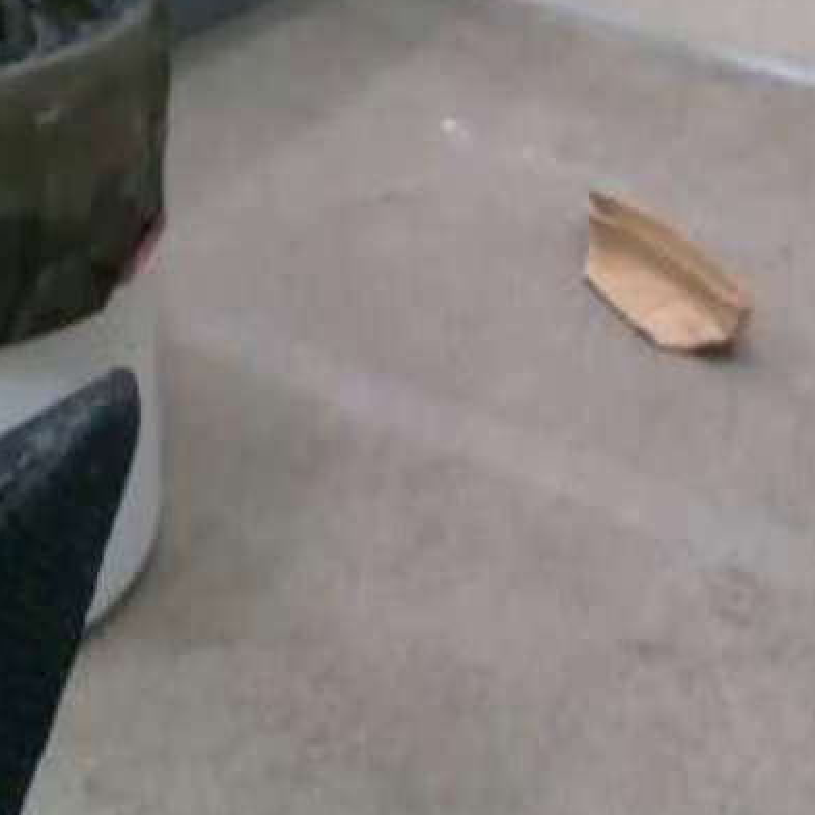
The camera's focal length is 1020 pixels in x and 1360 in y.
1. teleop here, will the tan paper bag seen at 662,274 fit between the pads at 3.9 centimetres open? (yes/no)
no
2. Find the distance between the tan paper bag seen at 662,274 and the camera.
90.0 centimetres
